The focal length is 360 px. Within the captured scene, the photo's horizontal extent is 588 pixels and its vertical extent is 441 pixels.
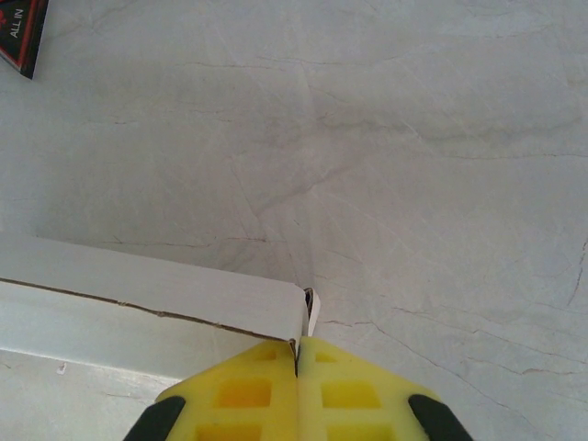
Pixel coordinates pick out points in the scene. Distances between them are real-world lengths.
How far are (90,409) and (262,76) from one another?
0.802 feet

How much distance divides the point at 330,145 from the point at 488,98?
0.326ft

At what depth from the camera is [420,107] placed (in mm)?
221

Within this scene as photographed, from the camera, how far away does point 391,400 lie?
0.203 ft

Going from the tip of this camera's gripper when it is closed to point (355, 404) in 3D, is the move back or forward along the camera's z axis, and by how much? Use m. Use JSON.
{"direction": "back", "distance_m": 0.021}

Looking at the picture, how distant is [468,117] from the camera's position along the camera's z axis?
21.8 centimetres

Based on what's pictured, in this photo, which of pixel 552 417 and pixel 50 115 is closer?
pixel 552 417

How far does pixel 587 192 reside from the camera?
20.9 cm

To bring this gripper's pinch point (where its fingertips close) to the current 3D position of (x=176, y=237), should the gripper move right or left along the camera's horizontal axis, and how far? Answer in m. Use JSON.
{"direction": "left", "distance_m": 0.075}

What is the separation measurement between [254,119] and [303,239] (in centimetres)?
8.3

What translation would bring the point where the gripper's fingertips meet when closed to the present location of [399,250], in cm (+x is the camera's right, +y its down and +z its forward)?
(6.5, -1.8, 12.6)

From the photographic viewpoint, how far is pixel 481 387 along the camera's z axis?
0.21 metres

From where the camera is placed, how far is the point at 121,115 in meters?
0.24

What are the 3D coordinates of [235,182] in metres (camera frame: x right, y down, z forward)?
(-0.035, -0.025, 0.231)

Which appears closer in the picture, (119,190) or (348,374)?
(348,374)

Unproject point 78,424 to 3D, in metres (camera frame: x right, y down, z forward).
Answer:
(-0.139, 0.133, 0.235)

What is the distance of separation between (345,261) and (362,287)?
0.02 m

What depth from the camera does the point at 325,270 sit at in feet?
0.73

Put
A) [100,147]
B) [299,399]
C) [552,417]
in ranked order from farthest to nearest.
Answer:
1. [100,147]
2. [552,417]
3. [299,399]

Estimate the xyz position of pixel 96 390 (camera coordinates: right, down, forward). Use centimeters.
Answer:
(-12.7, 11.0, 23.5)

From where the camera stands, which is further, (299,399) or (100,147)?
(100,147)

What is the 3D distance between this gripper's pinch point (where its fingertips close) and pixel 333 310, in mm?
132

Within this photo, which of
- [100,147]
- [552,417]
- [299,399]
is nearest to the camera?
[299,399]

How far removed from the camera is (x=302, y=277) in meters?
0.22

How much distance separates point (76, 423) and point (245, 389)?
0.762ft

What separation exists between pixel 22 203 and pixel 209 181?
5.28 inches

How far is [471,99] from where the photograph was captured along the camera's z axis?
0.716 feet
